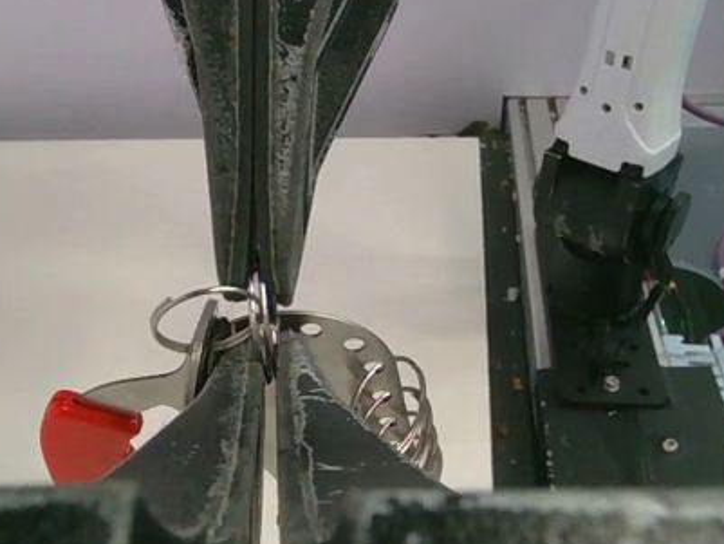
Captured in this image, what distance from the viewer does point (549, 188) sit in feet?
1.71

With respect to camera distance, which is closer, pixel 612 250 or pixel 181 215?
pixel 612 250

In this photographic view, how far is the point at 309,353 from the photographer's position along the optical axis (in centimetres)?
13.3

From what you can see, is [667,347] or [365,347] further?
[667,347]

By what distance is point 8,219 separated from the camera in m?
0.74

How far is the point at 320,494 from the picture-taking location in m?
0.07

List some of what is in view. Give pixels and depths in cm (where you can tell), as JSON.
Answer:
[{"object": "thin keyring", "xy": [203, 308]}, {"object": "red strap", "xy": [89, 432], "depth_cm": 16.5}, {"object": "keys", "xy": [381, 384], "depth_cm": 15.9}]

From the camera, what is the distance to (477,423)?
54.1 cm

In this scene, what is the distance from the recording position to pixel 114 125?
899 mm

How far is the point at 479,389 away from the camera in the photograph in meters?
0.56

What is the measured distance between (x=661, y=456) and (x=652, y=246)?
0.432ft

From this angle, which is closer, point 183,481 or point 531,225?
point 183,481

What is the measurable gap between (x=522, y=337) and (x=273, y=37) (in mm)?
526

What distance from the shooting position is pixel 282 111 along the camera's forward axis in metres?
0.12

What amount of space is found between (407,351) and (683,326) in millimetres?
201

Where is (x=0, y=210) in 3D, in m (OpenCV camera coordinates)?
(-0.367, -0.062, 0.751)

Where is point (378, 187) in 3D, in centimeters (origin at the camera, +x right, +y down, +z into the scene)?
(1.3, -8.2, 75.1)

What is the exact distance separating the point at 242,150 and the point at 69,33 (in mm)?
807
